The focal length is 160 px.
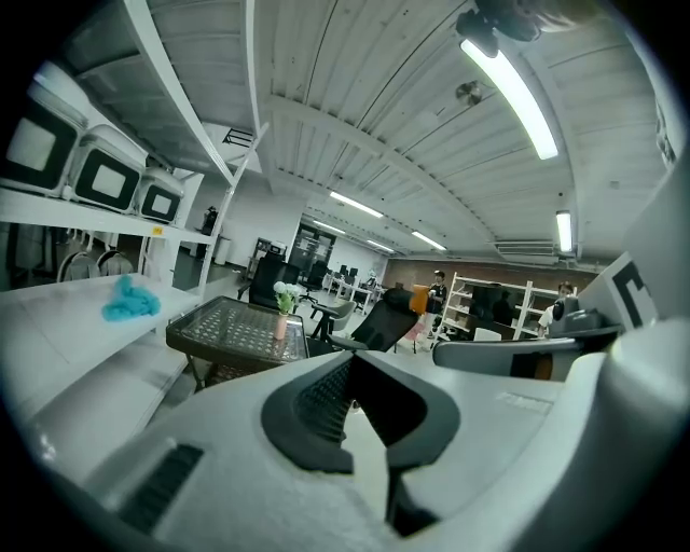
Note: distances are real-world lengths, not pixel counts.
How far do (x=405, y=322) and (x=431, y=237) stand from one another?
4365mm

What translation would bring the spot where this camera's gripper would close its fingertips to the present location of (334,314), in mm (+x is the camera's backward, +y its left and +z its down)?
(-1237, 127, 291)

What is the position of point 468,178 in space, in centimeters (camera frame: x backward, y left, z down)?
(-193.5, -181.3, -144.8)

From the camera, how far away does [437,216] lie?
129.70 inches

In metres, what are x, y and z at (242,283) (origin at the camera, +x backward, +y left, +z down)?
(-3.870, 2.833, 0.250)

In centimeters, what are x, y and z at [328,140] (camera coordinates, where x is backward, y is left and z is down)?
(-211.7, 32.1, -207.8)

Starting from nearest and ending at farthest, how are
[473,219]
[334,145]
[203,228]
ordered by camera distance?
[334,145] → [473,219] → [203,228]

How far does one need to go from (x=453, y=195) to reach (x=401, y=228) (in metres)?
2.090

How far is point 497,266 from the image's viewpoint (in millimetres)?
3534

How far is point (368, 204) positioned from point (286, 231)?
8.325 feet

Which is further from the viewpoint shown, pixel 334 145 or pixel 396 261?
pixel 396 261

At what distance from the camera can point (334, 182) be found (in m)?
3.366

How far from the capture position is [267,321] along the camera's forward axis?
93.4 centimetres

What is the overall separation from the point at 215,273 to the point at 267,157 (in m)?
2.491

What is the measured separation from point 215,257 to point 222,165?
435.6 cm

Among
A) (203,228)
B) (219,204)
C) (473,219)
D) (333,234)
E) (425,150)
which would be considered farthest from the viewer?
(333,234)

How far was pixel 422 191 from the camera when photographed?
267.2cm

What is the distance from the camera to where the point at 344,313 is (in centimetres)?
168.4

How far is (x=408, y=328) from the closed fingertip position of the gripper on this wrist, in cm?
105.4

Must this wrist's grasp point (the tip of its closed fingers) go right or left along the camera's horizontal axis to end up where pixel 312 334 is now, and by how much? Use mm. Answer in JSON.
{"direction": "left", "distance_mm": 343}

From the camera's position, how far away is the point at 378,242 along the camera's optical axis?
17.916ft

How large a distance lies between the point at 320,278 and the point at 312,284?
11.80 inches

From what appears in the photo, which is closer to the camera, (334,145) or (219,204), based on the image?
(334,145)

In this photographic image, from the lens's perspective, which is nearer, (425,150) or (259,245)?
(425,150)

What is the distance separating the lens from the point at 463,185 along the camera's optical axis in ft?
7.007

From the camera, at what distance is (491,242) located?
302.3cm

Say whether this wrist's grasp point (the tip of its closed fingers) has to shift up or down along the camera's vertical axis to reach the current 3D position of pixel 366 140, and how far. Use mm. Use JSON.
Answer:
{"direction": "up", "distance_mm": 1791}
